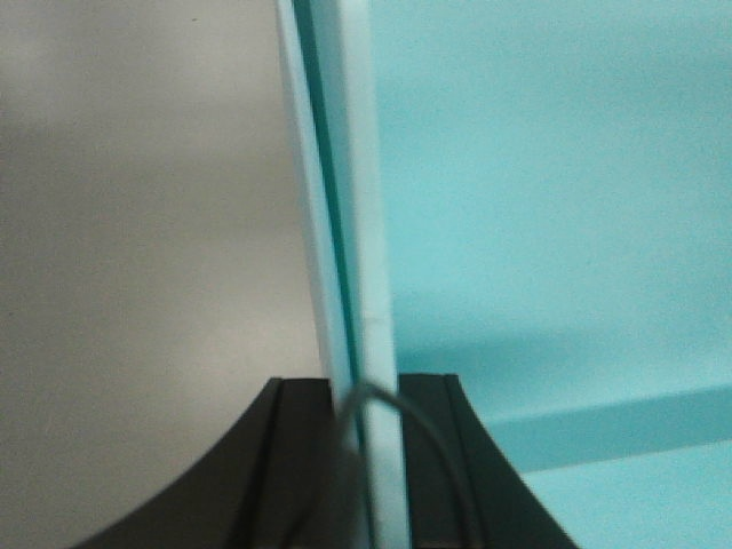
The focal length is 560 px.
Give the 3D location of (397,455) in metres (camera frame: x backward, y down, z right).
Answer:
(-0.080, 0.029, 0.006)

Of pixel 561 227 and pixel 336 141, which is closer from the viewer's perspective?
pixel 336 141

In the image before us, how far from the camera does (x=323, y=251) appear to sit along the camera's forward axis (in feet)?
0.380

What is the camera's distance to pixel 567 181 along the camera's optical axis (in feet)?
0.612

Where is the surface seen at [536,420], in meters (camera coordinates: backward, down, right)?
(-0.208, 0.063, 0.068)

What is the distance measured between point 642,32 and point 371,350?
0.541 feet

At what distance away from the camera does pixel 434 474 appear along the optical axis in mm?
78

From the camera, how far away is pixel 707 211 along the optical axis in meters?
0.200

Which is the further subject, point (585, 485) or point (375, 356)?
point (585, 485)

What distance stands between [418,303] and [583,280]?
5.6cm

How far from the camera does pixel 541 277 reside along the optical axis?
0.189m

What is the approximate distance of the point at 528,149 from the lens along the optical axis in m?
0.184

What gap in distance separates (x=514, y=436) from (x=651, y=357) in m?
0.057

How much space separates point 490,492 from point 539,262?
126 mm

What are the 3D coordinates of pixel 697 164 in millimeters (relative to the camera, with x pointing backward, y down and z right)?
(-197, -30, 120)

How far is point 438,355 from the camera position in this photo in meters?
0.194

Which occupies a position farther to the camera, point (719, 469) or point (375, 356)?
point (719, 469)

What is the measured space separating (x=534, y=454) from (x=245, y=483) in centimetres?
16.5

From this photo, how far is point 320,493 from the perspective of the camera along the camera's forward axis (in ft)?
0.258

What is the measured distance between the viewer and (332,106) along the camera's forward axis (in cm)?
9.6

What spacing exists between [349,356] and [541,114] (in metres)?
0.124
